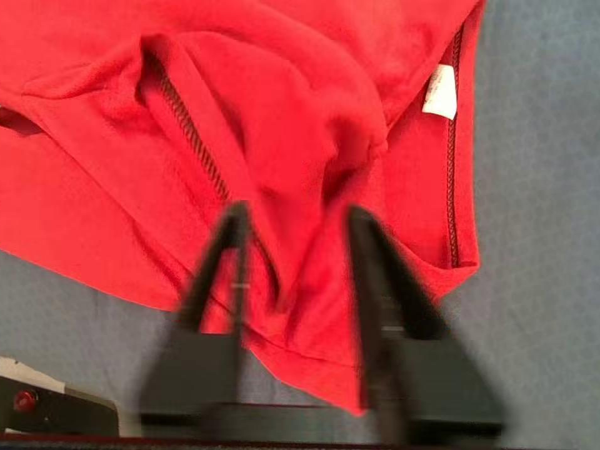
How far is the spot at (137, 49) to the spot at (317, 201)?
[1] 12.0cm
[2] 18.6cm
1
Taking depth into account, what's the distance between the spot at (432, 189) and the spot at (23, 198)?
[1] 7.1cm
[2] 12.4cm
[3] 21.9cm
3
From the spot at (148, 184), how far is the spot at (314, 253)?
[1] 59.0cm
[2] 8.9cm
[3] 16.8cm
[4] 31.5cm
2
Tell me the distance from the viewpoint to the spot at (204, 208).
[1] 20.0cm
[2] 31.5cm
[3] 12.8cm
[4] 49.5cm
1
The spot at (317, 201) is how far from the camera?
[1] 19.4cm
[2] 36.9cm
1
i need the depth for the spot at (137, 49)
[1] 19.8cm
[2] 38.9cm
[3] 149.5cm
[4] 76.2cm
1
